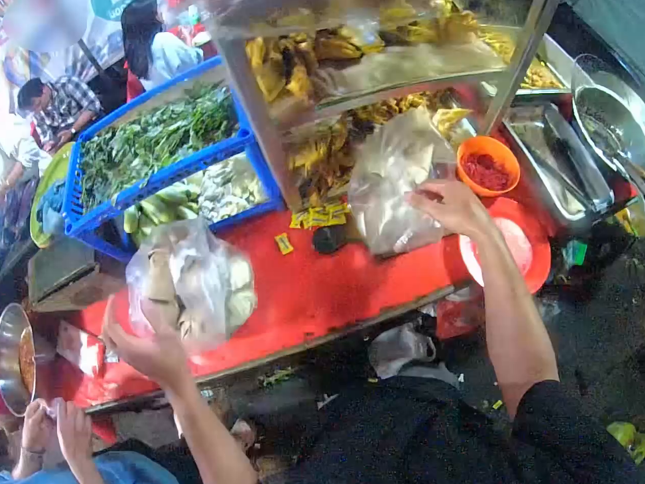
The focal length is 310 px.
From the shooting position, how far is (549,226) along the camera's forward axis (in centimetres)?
59.3

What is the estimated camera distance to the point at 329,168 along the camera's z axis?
25.19 inches

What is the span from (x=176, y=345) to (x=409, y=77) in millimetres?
543

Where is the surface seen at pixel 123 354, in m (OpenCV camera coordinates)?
(-0.270, 0.142, 0.337)

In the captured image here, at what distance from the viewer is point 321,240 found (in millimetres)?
628

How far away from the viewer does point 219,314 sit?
0.522 metres

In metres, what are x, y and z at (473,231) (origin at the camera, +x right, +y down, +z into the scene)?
(0.211, -0.018, 0.402)

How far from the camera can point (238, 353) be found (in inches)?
23.65

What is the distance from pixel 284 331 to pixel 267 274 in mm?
120

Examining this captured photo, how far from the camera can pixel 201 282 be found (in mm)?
485

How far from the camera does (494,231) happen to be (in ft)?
1.272

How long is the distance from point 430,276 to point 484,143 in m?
0.352

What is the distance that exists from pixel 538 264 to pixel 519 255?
5.9 centimetres

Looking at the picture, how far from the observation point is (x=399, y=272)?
617 mm

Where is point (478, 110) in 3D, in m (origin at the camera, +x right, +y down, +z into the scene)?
(0.421, -0.373, 0.727)

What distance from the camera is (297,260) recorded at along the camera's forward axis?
0.636m

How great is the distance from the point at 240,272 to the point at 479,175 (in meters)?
0.554
